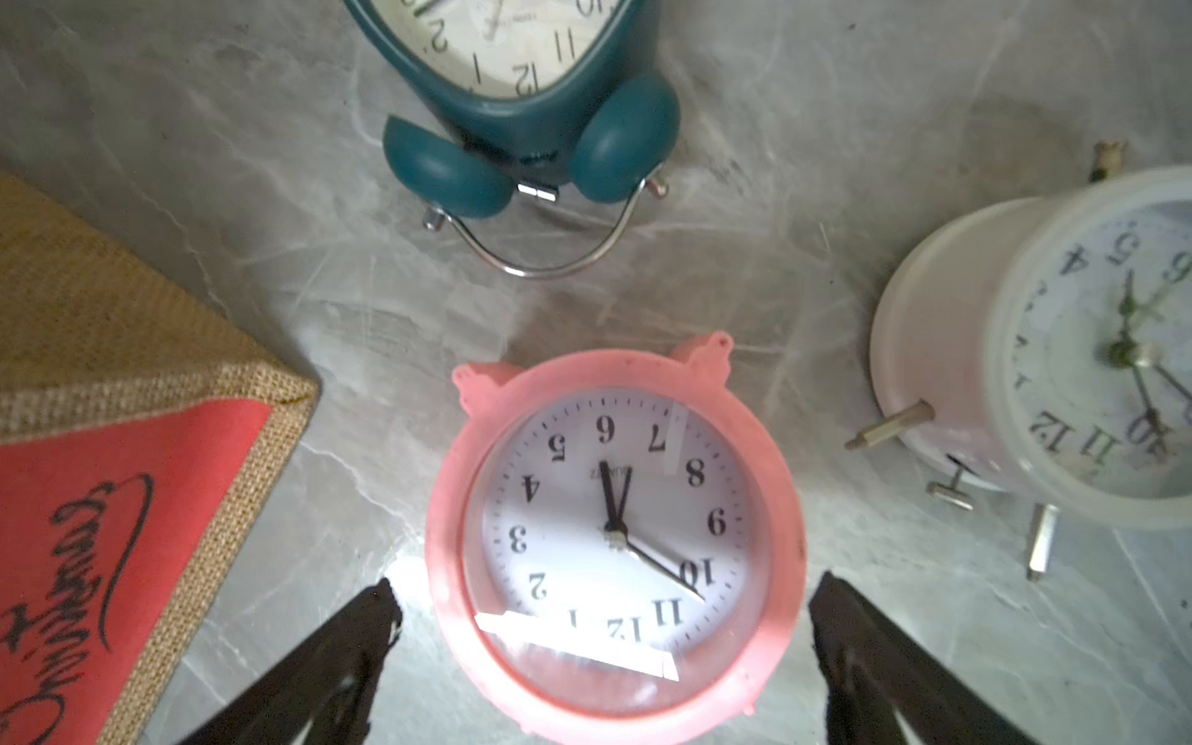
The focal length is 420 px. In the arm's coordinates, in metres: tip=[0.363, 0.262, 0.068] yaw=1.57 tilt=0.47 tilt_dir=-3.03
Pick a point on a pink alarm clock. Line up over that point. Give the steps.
Pink alarm clock: pixel (614, 535)
Going straight down, the gripper lands at: (600, 562)
Offset right in the image ≈ 0.004 m
Offset up in the image ≈ 0.007 m
Image right, in the arm's axes = (cos(yaw), sin(yaw)) = (cos(1.57), sin(1.57)) = (0.001, 1.000)
Image up, in the arm's axes = (-sin(yaw), cos(yaw)) = (-1.000, 0.001)
Move = offset right * image right + offset up * image up = 0.004 * (0.001, 1.000) + 0.007 * (-1.000, 0.001) = (-0.007, 0.004) m
Target = tip + move = (0.363, 0.262) + (-0.007, 0.004) = (0.356, 0.266) m
Length of the move = sqrt((-0.007)^2 + 0.004^2) = 0.008 m
Lined up already (within 0.02 m)? 0.008 < 0.02, so yes
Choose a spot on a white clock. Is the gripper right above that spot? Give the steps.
White clock: pixel (1032, 347)
Going straight down, the gripper lands at: (600, 562)
Offset right in the image ≈ 0.113 m
Offset up in the image ≈ 0.057 m
Image right, in the arm's axes = (cos(yaw), sin(yaw)) = (cos(1.57), sin(1.57)) = (0.001, 1.000)
Image up, in the arm's axes = (-sin(yaw), cos(yaw)) = (-1.000, 0.001)
Move = offset right * image right + offset up * image up = 0.113 * (0.001, 1.000) + 0.057 * (-1.000, 0.001) = (-0.057, 0.113) m
Target = tip + move = (0.363, 0.262) + (-0.057, 0.113) = (0.306, 0.375) m
Length of the move = sqrt((-0.057)^2 + 0.113^2) = 0.127 m
Lined up (within 0.02 m)? 0.127 >= 0.02, so no
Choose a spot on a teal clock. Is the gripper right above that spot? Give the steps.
Teal clock: pixel (534, 97)
Going straight down, the gripper lands at: (600, 562)
Offset right in the image ≈ -0.016 m
Offset up in the image ≈ 0.110 m
Image right, in the arm's axes = (cos(yaw), sin(yaw)) = (cos(1.57), sin(1.57)) = (0.001, 1.000)
Image up, in the arm's axes = (-sin(yaw), cos(yaw)) = (-1.000, 0.001)
Move = offset right * image right + offset up * image up = -0.016 * (0.001, 1.000) + 0.110 * (-1.000, 0.001) = (-0.110, -0.016) m
Target = tip + move = (0.363, 0.262) + (-0.110, -0.016) = (0.253, 0.246) m
Length of the move = sqrt((-0.110)^2 + (-0.016)^2) = 0.111 m
Lined up (within 0.02 m)? 0.111 >= 0.02, so no
